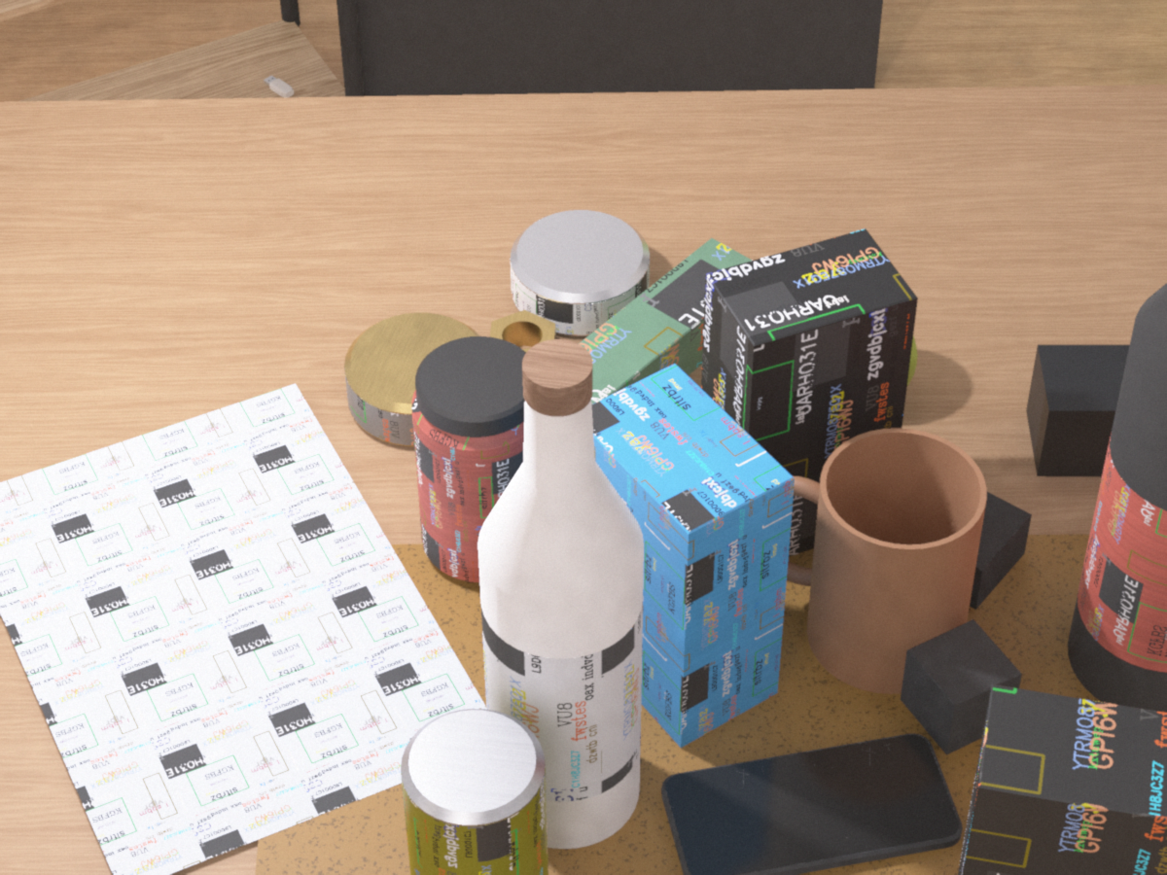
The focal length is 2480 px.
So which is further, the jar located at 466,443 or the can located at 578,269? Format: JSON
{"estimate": "can"}
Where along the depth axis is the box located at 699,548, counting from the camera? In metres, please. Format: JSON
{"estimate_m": 1.18}
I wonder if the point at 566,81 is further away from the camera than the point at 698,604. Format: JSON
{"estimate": true}
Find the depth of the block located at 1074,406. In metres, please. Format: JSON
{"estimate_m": 1.39}
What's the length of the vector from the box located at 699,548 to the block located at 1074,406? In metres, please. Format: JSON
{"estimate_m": 0.31}
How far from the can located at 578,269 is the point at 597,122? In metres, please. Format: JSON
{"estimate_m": 0.19}
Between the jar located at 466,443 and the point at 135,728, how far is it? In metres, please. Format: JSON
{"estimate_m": 0.23}
